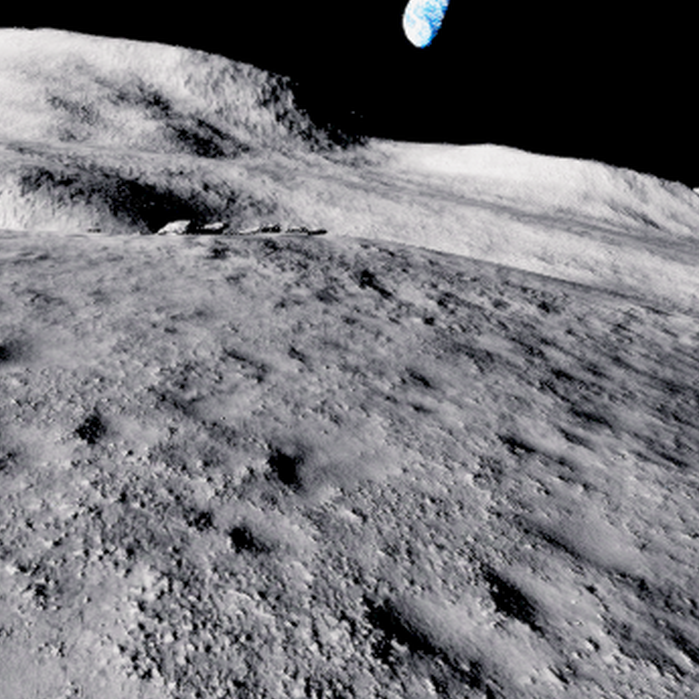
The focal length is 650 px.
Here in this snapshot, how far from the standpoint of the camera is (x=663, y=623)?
188 inches

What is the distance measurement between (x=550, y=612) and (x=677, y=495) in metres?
3.34

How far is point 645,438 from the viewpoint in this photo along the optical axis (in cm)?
891

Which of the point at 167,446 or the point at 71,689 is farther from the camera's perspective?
the point at 167,446

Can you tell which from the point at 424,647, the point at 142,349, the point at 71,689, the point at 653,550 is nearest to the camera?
the point at 71,689

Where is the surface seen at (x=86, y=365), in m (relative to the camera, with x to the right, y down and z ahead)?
(-3.26, 0.22, 7.89)

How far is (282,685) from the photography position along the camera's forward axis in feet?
11.4

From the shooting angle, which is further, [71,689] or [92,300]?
[92,300]

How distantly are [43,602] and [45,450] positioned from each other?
2117 millimetres

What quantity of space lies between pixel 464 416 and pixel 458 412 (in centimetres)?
14

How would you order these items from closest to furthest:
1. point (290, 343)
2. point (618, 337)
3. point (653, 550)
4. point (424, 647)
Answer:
point (424, 647), point (653, 550), point (290, 343), point (618, 337)

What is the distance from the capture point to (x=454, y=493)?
626cm

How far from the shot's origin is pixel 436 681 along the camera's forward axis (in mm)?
3743

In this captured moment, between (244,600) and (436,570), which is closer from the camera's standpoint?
(244,600)

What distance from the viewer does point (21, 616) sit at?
12.0 ft

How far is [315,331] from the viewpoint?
37.9 ft

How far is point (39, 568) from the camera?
411cm

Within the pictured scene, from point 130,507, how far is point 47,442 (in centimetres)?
136

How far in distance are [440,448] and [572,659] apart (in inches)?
128

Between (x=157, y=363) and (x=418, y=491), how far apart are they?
4070 millimetres

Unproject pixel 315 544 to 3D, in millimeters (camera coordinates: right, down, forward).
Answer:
(-272, 1519, 4962)

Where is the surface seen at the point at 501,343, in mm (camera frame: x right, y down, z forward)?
(3059, -91, 13254)

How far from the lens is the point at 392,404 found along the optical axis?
27.8 ft
